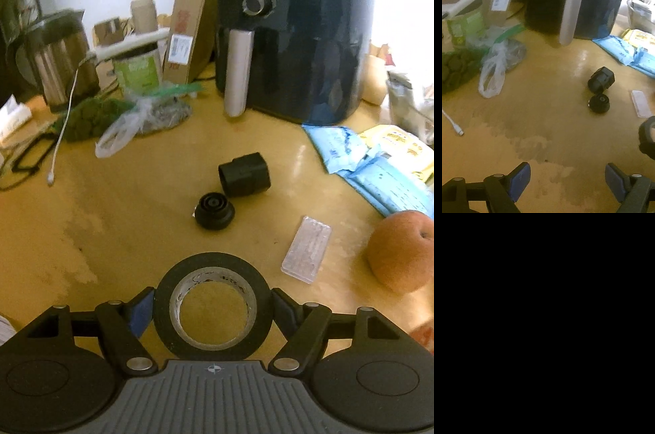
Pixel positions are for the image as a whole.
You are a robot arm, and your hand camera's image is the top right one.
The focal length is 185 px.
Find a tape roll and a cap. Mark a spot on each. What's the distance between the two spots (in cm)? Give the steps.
Tape roll: pixel (644, 130), depth: about 26.1 cm
Cap: pixel (599, 103), depth: about 34.3 cm
Offset in the image plane: about 7.3 cm
Depth offset = 34.3 - 26.1 = 8.2 cm
Distance = sqrt(offset in the image plane^2 + depth offset^2) = sqrt(7.3^2 + 8.2^2) = 11.0 cm
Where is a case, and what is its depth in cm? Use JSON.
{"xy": [640, 103], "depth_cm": 37.6}
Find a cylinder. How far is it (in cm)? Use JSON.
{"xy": [601, 80], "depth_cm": 34.7}
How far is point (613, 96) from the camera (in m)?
0.382
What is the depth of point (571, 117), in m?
0.338
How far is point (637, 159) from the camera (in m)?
0.318
